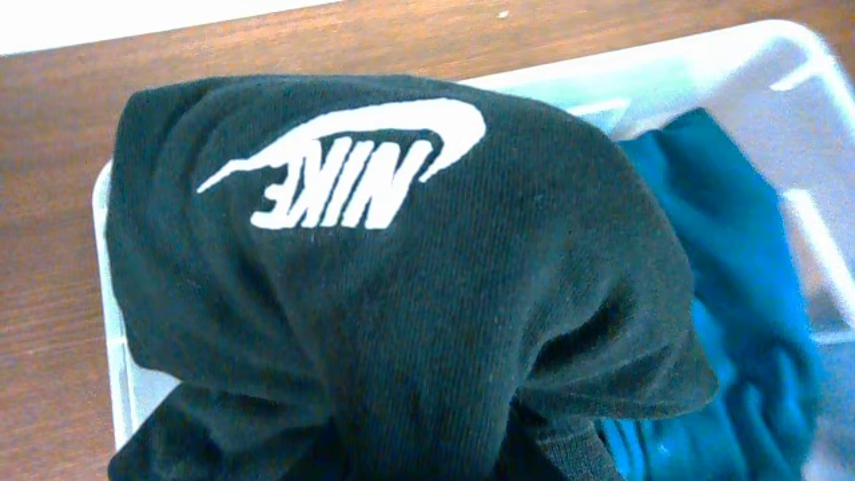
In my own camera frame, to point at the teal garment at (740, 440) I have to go down.
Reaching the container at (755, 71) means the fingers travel 20 centimetres to the right, 5 centimetres up and 21 centimetres forward.
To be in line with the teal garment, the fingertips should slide 18 centimetres to the right.
